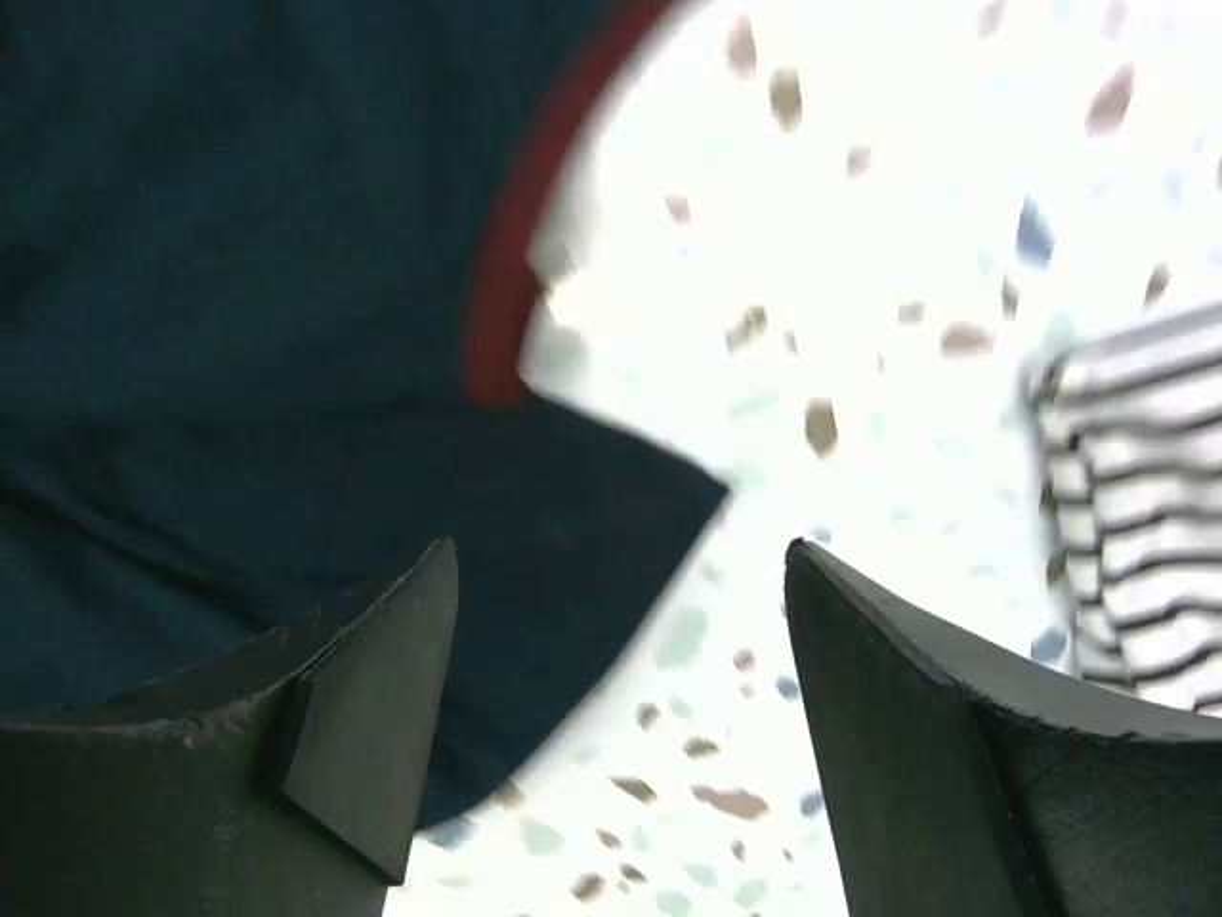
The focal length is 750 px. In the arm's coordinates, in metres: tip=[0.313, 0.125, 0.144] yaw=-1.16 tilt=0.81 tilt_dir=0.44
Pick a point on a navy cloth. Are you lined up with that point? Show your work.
Navy cloth: pixel (249, 186)
Where the gripper would land if it went straight down: (634, 492)
Error right in the image ≈ -0.140 m
Error up in the image ≈ 0.113 m
Image right, in the arm's axes = (cos(yaw), sin(yaw)) = (cos(-1.16), sin(-1.16)) = (0.399, -0.917)
Image up, in the arm's axes = (-sin(yaw), cos(yaw)) = (0.917, 0.399)
Move = error right · image right + error up · image up = -0.140 · (0.399, -0.917) + 0.113 · (0.917, 0.399) = (0.048, 0.173) m
Target = tip + move = (0.313, 0.125) + (0.048, 0.173) = (0.361, 0.298) m
Length of the move = √(0.048² + 0.173²) = 0.180 m
Lined up (within 0.02 m)? 0.180 ≥ 0.02, so no
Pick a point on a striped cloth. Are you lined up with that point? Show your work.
Striped cloth: pixel (1131, 402)
Where the gripper would land if it went straight down: (634, 492)
Error right in the image ≈ 0.183 m
Error up in the image ≈ 0.034 m
Image right, in the arm's axes = (cos(yaw), sin(yaw)) = (cos(-1.16), sin(-1.16)) = (0.399, -0.917)
Image up, in the arm's axes = (-sin(yaw), cos(yaw)) = (0.917, 0.399)
Move = error right · image right + error up · image up = 0.183 · (0.399, -0.917) + 0.034 · (0.917, 0.399) = (0.104, -0.154) m
Target = tip + move = (0.313, 0.125) + (0.104, -0.154) = (0.417, -0.029) m
Length of the move = √(0.104² + (-0.154)²) = 0.186 m
Lined up (within 0.02 m)? 0.186 ≥ 0.02, so no
